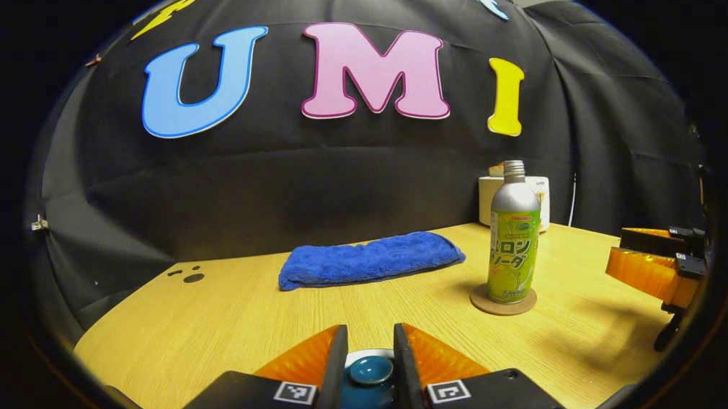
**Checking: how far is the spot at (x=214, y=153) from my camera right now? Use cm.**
43.1 cm

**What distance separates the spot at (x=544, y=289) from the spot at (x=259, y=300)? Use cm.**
45.0 cm

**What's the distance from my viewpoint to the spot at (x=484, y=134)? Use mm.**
573 mm

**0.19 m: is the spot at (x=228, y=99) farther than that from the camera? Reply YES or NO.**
YES

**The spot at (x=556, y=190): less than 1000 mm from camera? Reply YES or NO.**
YES

